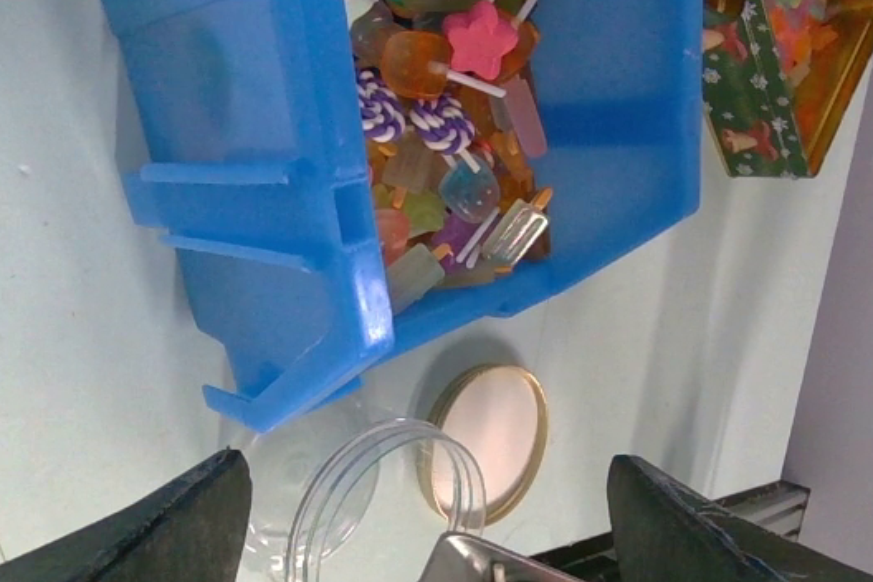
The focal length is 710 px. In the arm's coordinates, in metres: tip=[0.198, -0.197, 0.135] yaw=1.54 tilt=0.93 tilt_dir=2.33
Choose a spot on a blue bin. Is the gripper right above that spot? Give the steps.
Blue bin: at (260, 154)
Going straight down, the gripper lands at: (272, 408)
Error right in the picture ~ -0.006 m
Error up in the picture ~ 0.065 m
Picture right, in the arm's axes = (cos(yaw), sin(yaw)) = (cos(1.54), sin(1.54)) = (0.031, 1.000)
Picture up, in the arm's axes = (-sin(yaw), cos(yaw)) = (-1.000, 0.031)
Move = error right * picture right + error up * picture up = -0.006 * (0.031, 1.000) + 0.065 * (-1.000, 0.031) = (-0.065, -0.004) m
New position = tip + move = (0.198, -0.197) + (-0.065, -0.004) = (0.133, -0.201) m
Length of the move = sqrt((-0.065)**2 + (-0.004)**2) = 0.065 m
Lined up (within 0.02 m)? 0.065 >= 0.02, so no
